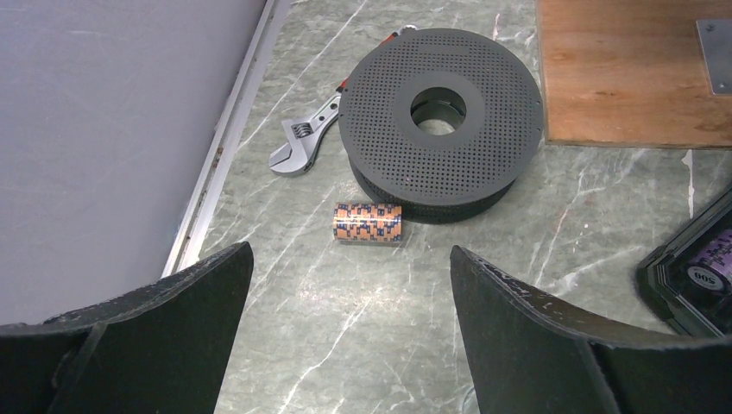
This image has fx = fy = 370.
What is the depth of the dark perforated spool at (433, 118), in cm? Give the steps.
Actual size ≈ 19.6 cm
Endpoints: (359, 62), (513, 180)
Apparent size = √((513 − 359)² + (180 − 62)²) = 194 px
Distance = focal length × actual size ÷ apparent size = 370 × 19.6 ÷ 194 = 37.4 cm
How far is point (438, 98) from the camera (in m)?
0.40
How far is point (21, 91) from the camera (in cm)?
27.2
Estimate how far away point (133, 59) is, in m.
0.36
